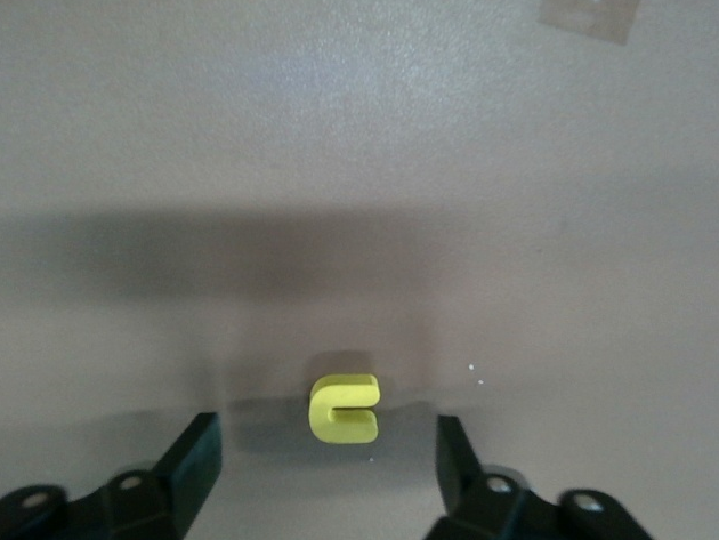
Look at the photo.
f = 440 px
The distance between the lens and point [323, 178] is 14.1 centimeters.
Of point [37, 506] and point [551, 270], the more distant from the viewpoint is point [551, 270].
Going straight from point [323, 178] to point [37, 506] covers 11.1 centimeters.
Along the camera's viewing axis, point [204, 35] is 12.9 centimeters out.
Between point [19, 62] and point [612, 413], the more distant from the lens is point [612, 413].
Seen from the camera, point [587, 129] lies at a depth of 14.3 centimeters.
